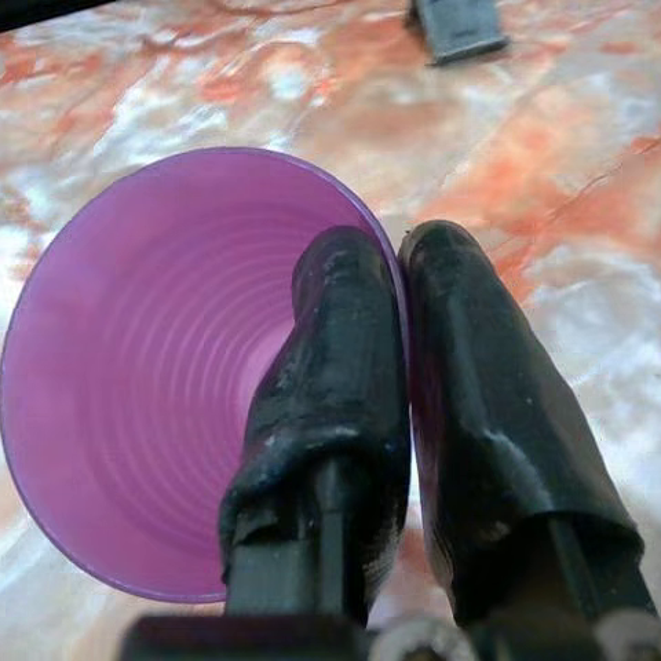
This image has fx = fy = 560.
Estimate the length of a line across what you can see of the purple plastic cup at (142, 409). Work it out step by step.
Physical size: about 7.9 cm
Edges: (59, 548), (293, 159)
Size in the image = sqrt((293 - 59)^2 + (548 - 159)^2) = 454 px
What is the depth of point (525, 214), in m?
0.327
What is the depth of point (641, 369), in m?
0.257
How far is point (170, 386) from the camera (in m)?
0.130
